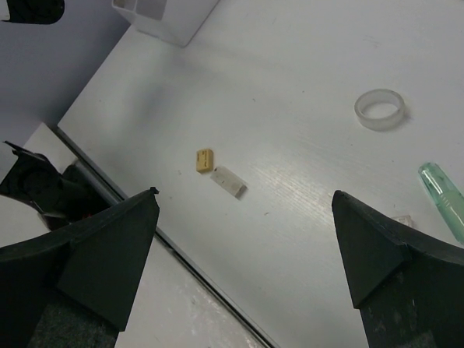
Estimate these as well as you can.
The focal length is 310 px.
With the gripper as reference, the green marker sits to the right.
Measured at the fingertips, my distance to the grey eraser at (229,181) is 27.1 centimetres.
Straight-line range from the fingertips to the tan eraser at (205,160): 30.7 centimetres.
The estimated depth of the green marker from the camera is 29.5 centimetres.
